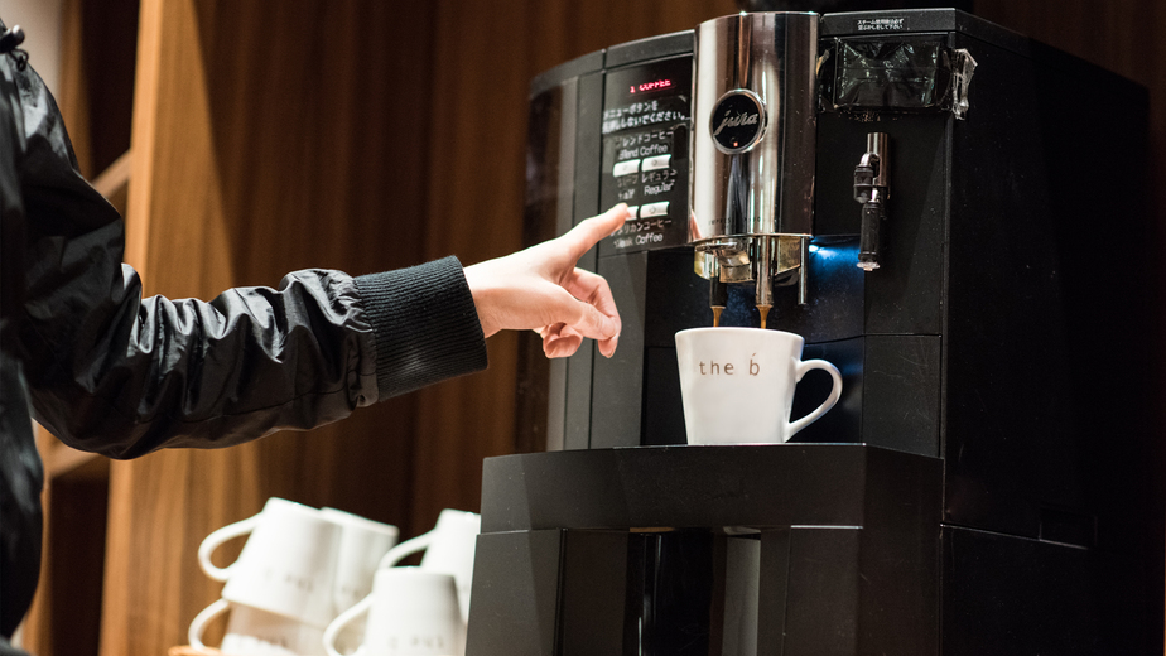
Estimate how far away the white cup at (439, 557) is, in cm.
248.0
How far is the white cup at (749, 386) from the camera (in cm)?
199.8
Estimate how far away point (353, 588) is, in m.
2.508
